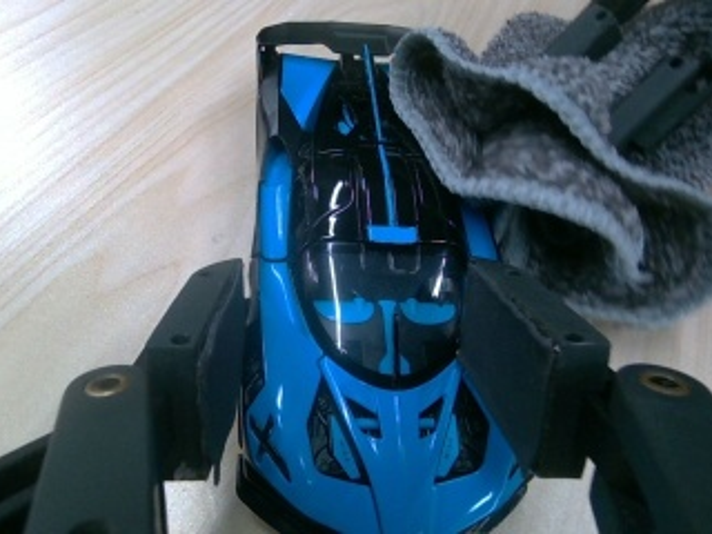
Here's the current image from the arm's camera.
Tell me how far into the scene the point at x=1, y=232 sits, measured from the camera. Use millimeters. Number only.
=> 136
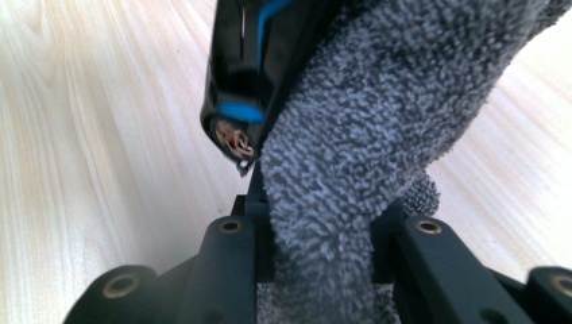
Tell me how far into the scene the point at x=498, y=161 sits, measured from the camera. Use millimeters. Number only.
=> 191
